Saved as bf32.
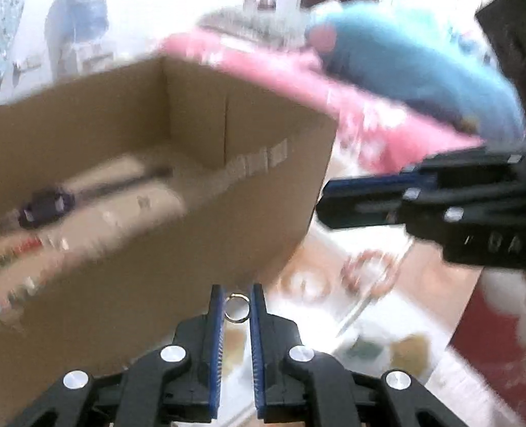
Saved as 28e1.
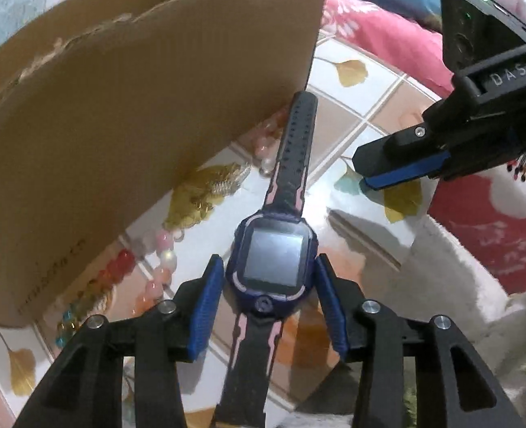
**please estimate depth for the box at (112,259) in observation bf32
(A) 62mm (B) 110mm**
(B) 110mm

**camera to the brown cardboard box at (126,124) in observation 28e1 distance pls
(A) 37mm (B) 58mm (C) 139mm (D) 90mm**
(D) 90mm

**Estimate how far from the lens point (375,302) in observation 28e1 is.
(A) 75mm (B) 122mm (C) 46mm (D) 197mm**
(A) 75mm

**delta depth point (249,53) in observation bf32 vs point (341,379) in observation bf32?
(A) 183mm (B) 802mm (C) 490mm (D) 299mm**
(C) 490mm

